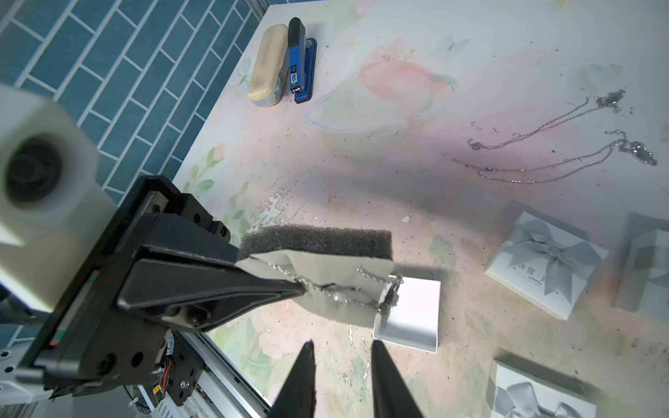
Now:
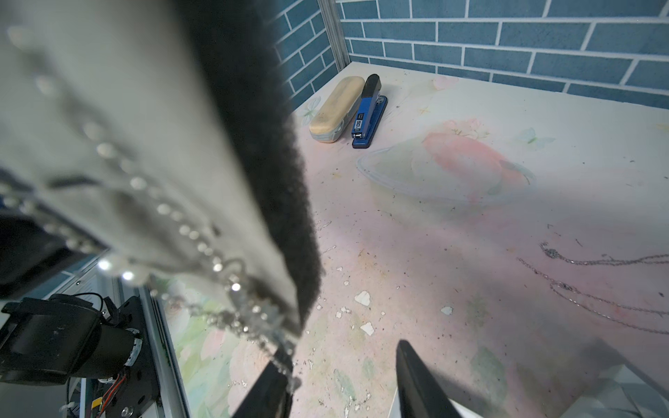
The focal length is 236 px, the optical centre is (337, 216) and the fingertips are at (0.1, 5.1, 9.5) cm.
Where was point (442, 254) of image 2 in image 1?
[394, 176]
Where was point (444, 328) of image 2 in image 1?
[406, 233]
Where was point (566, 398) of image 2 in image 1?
[494, 248]
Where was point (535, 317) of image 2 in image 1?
[469, 200]
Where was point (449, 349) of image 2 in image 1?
[413, 247]
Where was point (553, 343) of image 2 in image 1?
[483, 214]
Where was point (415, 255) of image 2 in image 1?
[373, 184]
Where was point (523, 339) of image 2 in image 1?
[462, 219]
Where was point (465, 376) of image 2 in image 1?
[427, 260]
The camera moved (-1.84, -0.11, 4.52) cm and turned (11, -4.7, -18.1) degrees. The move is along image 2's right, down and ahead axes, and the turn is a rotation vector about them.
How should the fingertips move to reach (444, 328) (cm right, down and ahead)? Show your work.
Same point in image 1: (406, 233)
Lens distortion: small
Corrected for the turn = (406, 233) rotated by (-11, 4.7, 18.1) degrees = (414, 306)
Shift in x = 414 − 444 = -30 px
Pixels from centre = 414 − 337 = 77 px
Depth = (focal length × move right − pixels from centre × move ahead) / shift = (236 × (-1.84) − 77 × 4.52) / (-30) = (-434.24 − 348.04) / (-30) = -782.28 / (-30) = 26.1 cm
Right of the camera ≈ 11.8 cm
Down from the camera ≈ 11.6 cm
From the fingertips = (right, down, depth) − fingertips = (11.8, 11.6, 26.1) − (0.1, 5.1, 9.5) = (11.7, 6.5, 16.6) cm
Between the fingers? no
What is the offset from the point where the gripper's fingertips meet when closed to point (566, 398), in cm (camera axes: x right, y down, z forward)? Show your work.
Same point in image 1: (494, 248)
Lens distortion: small
Corrected for the turn = (494, 248) rotated by (-11, 4.7, 18.1) degrees = (508, 357)
Shift in x = 508 − 566 = -58 px
Pixels from centre = 508 − 337 = 171 px
Depth = (focal length × move right − pixels from centre × move ahead) / shift = (236 × (-1.84) − 171 × 4.52) / (-58) = (-434.24 − 772.92) / (-58) = -1207.16 / (-58) = 20.8 cm
Right of the camera ≈ 20.3 cm
Down from the camera ≈ 15.1 cm
From the fingertips = (right, down, depth) − fingertips = (20.3, 15.1, 20.8) − (0.1, 5.1, 9.5) = (20.2, 10.0, 11.3) cm
Between the fingers? no
